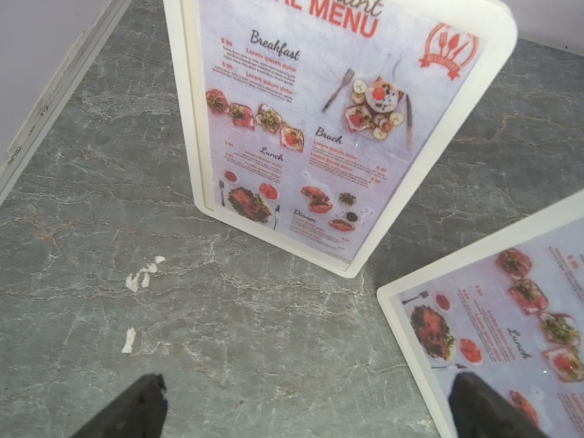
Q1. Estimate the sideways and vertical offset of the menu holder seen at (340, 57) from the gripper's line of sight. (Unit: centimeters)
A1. 2.0 cm to the right, 8.7 cm up

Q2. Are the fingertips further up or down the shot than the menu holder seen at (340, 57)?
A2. down

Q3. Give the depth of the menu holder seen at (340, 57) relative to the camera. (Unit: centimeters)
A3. 15.1 cm

